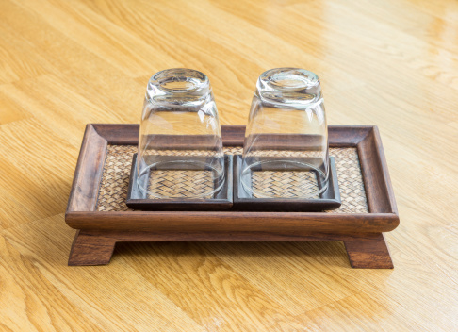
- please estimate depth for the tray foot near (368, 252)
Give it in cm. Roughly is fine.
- The tray foot near (368, 252) sits about 84 cm away.
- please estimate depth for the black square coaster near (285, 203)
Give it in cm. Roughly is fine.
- The black square coaster near (285, 203) sits about 83 cm away.
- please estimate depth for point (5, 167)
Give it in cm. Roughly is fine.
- Point (5, 167) sits about 101 cm away.
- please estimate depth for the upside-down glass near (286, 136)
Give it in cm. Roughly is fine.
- The upside-down glass near (286, 136) sits about 87 cm away.
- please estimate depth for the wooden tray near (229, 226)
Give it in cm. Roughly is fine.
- The wooden tray near (229, 226) sits about 81 cm away.
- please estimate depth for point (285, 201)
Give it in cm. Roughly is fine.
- Point (285, 201) sits about 82 cm away.
